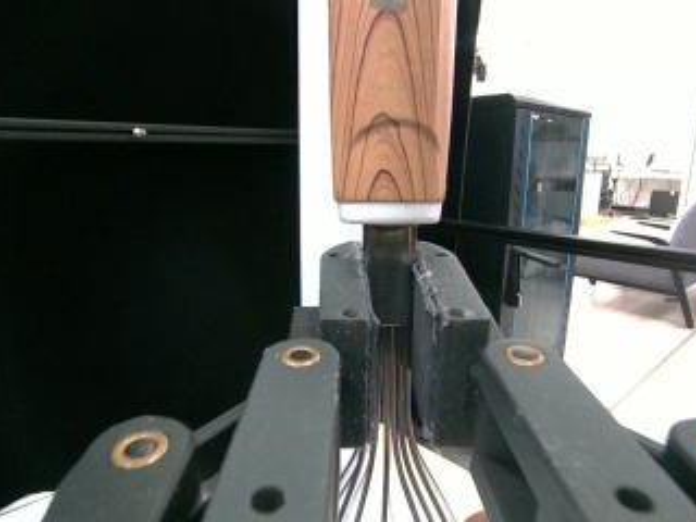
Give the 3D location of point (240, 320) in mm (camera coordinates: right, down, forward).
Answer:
(-298, 166, 1311)

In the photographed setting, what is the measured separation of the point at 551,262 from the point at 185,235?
4.213ft

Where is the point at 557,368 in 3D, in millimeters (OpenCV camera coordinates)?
(31, 16, 70)

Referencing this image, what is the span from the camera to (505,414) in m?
0.065

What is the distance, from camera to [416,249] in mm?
100

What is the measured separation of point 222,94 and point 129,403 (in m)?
0.796

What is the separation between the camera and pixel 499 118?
137.7cm

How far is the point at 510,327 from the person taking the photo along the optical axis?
1547mm

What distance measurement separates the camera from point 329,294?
0.285 feet

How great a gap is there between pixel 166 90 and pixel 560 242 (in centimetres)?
95.8

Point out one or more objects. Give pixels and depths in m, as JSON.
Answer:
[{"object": "handle", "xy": [392, 98], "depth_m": 0.086}]

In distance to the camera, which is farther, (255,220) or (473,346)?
(255,220)

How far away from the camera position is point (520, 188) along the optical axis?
4.789ft

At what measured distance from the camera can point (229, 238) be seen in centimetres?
125.3

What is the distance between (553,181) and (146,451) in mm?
1780

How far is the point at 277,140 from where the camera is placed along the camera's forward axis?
128.0 cm

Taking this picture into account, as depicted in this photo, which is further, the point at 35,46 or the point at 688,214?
the point at 688,214

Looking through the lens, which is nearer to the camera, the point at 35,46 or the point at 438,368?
the point at 438,368
